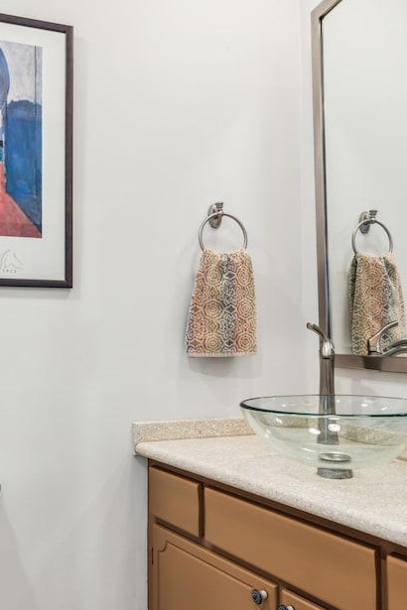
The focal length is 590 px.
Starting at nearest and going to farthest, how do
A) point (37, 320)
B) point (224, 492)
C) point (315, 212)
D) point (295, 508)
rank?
1. point (295, 508)
2. point (224, 492)
3. point (37, 320)
4. point (315, 212)

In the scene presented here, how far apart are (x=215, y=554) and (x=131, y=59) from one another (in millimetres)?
1538

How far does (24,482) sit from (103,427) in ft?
0.95

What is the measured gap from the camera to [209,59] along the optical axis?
2.07 m

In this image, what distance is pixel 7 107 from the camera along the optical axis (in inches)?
69.0

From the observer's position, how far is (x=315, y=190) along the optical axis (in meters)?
2.09

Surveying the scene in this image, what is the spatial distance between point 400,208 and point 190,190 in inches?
26.6

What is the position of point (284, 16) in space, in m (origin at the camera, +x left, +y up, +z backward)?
(-0.29, 1.03, -2.20)

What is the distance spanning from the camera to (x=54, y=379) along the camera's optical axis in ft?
5.84

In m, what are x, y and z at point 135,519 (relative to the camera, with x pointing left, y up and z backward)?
(0.22, -0.69, -1.87)

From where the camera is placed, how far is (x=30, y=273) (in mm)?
1758

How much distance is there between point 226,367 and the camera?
2024 mm

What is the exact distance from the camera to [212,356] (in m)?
1.93

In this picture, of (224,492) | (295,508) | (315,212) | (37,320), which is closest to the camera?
(295,508)

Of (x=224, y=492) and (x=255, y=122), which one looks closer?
(x=224, y=492)

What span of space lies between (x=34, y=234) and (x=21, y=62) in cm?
52

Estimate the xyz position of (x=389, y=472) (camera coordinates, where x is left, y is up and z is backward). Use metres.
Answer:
(-0.46, -0.42, -1.49)

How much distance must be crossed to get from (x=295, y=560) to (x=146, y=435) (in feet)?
2.39

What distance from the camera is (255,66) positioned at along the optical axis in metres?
2.14

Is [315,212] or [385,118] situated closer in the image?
[385,118]

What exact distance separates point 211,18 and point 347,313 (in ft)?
3.64

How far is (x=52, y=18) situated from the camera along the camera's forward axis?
1.85 metres

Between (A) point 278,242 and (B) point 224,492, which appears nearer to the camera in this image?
(B) point 224,492
